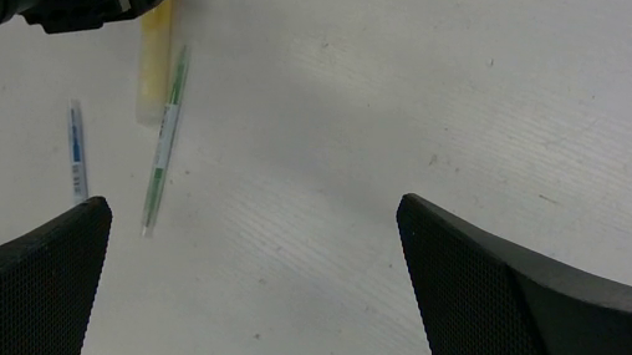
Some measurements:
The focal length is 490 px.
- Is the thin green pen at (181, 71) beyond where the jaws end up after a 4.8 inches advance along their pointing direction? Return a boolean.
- true
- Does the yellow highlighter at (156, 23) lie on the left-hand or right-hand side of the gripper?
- left
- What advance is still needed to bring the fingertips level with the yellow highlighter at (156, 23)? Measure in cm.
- 22.2 centimetres
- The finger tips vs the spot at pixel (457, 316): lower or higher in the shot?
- higher
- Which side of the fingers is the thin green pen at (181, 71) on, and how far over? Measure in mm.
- left: 58 millimetres
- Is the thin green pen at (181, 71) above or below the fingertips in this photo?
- above
